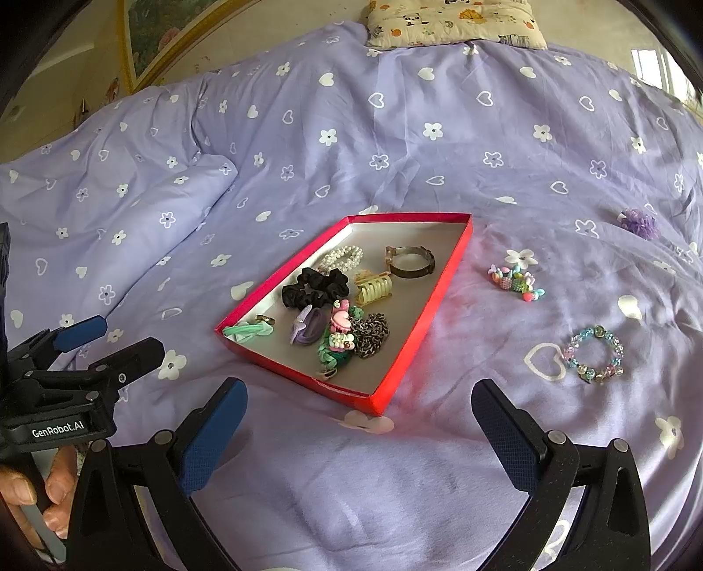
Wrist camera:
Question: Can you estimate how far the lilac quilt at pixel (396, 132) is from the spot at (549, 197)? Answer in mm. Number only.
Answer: 335

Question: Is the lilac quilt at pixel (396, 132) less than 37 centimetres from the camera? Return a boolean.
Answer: False

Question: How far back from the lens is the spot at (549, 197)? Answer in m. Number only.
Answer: 0.351

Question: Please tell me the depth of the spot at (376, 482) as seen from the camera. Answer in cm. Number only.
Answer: 11.3

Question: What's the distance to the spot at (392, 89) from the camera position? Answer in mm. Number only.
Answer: 452

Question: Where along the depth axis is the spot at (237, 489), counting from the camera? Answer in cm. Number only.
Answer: 11.9

